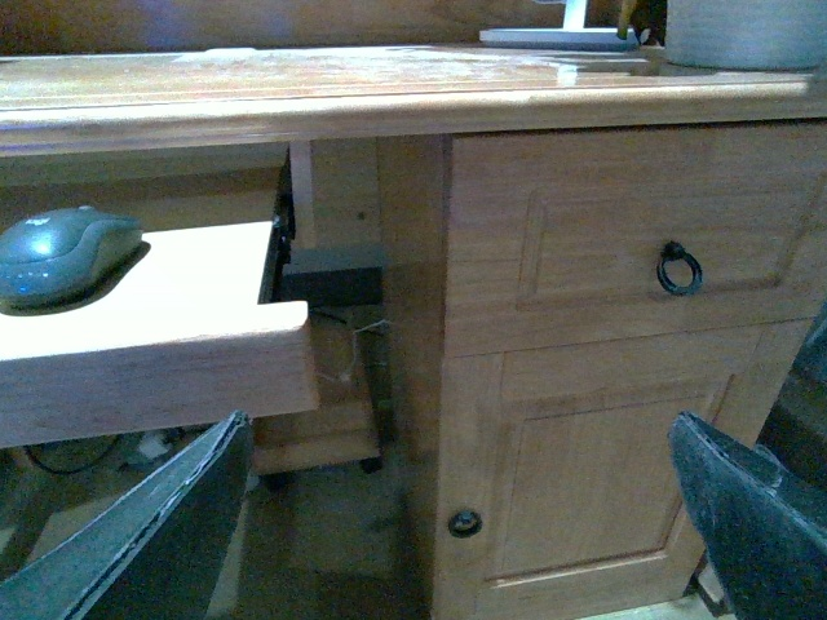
Input: is the mouse at [63, 253] left of the jaws
(Y/N)
Output: Y
Input: Forward gap along the tool axis between gripper tips and the mouse at [63, 253], in cm? Digits only.
Output: 16.5
